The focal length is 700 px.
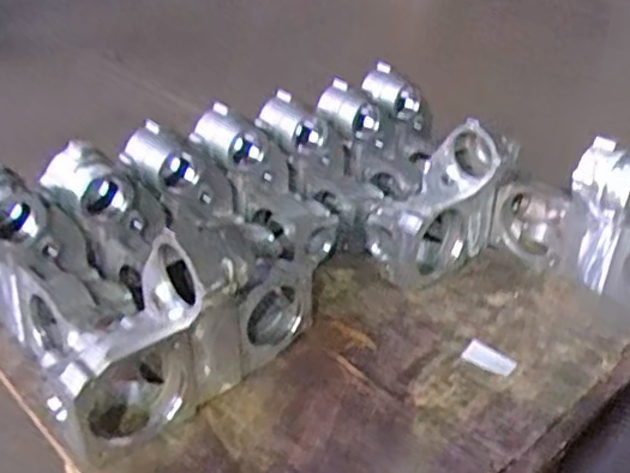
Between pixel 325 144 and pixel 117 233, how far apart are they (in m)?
0.556

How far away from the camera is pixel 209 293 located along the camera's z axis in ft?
3.193

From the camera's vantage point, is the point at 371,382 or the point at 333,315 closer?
the point at 371,382

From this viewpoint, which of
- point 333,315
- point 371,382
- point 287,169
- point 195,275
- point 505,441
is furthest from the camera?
point 287,169

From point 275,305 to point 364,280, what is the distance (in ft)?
0.789

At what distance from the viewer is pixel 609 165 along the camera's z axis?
1303 millimetres

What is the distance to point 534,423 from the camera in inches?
43.67

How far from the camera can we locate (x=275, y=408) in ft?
3.706

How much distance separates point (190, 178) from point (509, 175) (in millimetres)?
694

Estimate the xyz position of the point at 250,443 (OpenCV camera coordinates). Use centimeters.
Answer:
(-9.7, 31.0, 104.8)

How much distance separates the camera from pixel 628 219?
134.9cm

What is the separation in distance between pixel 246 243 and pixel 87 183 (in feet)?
1.037

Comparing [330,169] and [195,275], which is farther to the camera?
[330,169]

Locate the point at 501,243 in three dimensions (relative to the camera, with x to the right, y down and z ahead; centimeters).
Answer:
(41.5, 1.5, 153.6)

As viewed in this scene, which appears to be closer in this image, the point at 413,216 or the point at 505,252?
the point at 413,216

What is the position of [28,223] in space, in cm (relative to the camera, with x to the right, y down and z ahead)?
(-44.4, -2.0, 110.3)

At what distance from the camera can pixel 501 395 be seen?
1.174 m

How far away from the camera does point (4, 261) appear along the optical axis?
1.088 meters

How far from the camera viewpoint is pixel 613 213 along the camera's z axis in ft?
4.395

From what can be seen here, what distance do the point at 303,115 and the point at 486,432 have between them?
0.763 metres

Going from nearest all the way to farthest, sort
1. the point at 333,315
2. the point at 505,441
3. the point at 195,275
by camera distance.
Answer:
the point at 195,275, the point at 505,441, the point at 333,315

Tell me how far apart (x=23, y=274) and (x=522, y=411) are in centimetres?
81.2

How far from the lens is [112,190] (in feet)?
3.903
